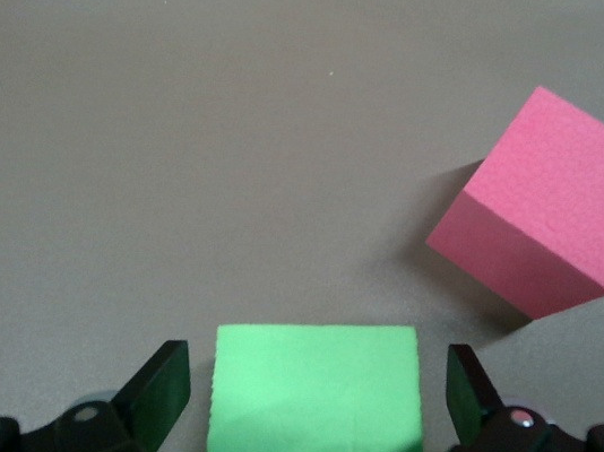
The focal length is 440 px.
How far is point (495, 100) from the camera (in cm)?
24.4
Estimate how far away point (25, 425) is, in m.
0.17
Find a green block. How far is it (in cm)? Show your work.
Position in the image: (309, 396)
Endpoints: (213, 396), (419, 396)
Span in pixels = 419 - 213 = 206 px
Real span: about 5.8 cm
Depth = focal length * real span / span in pixels = 440 * 5.8 / 206 = 12.4 cm
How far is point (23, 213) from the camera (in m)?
0.20
